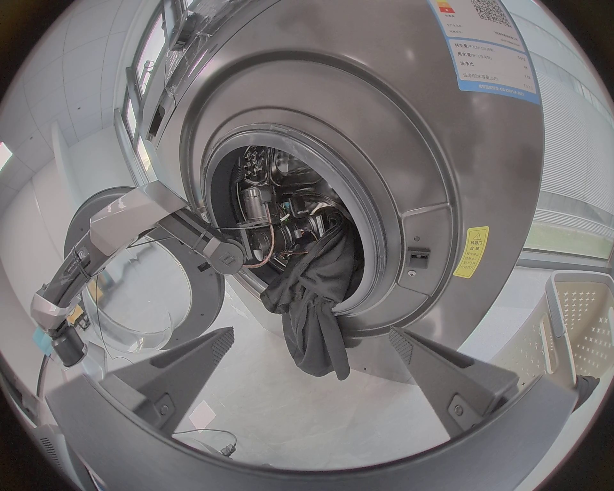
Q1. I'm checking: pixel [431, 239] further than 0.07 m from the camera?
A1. yes

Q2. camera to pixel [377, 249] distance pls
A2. 15.8 cm

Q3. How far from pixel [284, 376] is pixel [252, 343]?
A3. 19.9 cm

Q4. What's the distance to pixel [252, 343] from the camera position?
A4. 59.1 cm

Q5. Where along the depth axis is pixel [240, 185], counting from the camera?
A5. 32.8 cm

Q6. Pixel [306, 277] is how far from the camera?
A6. 26.1 cm

